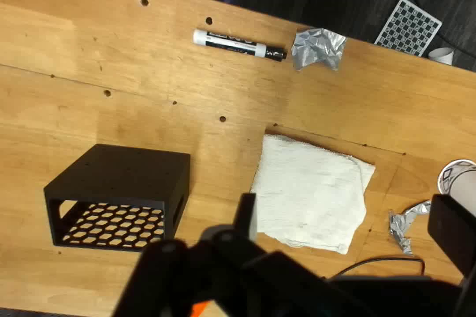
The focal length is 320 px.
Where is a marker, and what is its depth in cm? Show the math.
Location: (238, 45)
Edges: (192, 35), (286, 55)
Span in the image = √((286 − 192)² + (55 − 35)²) = 96 px
Real span ≈ 12.1 cm
Depth = focal length × real span / span in the image = 320 × 12.1 / 96 = 40.3 cm
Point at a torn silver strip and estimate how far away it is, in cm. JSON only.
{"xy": [400, 223], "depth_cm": 56.3}
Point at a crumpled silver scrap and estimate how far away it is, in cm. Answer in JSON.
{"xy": [318, 47], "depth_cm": 43.1}
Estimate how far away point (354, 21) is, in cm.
126.7
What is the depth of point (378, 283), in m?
0.094
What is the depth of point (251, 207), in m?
0.140
